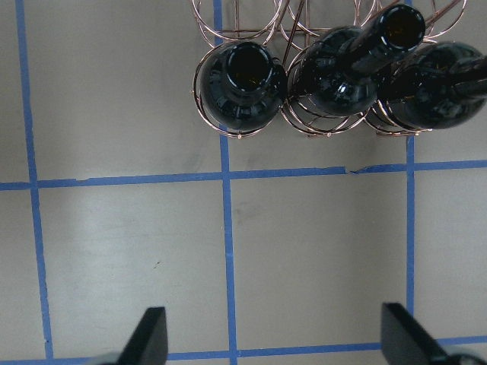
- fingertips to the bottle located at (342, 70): 184 mm
